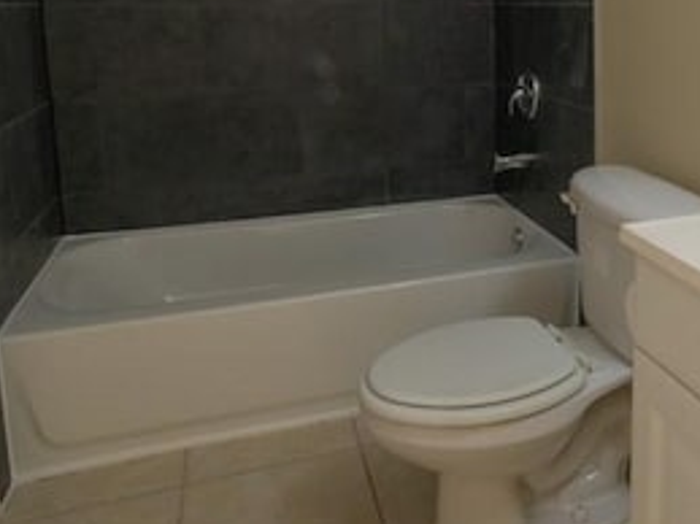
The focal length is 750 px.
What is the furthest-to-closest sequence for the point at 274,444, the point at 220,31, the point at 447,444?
the point at 220,31, the point at 274,444, the point at 447,444

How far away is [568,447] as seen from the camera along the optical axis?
1620mm

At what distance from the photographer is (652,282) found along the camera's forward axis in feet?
3.06

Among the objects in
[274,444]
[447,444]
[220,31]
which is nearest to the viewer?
[447,444]

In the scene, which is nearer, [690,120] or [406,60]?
[690,120]

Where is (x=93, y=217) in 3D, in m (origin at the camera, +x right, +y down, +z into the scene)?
(-0.80, -0.17, 2.67)

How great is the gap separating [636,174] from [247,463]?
120cm

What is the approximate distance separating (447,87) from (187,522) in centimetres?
158

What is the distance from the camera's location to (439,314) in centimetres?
217

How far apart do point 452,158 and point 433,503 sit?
4.44 ft

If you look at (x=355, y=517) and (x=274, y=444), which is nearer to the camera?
(x=355, y=517)

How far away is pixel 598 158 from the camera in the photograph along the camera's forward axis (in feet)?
6.43

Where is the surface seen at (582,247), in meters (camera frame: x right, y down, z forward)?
(0.53, -0.03, 1.67)

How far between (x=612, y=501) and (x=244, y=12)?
6.02 feet

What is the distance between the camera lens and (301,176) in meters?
2.72

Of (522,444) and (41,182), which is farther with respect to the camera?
(41,182)

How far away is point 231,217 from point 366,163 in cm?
49

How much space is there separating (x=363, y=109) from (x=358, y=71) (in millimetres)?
136

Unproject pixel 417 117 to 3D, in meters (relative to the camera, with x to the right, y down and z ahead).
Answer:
(0.25, -0.53, 2.70)

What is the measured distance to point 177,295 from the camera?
270cm

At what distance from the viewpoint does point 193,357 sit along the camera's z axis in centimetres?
209

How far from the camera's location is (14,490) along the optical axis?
6.88 feet

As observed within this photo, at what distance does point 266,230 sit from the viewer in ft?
8.83
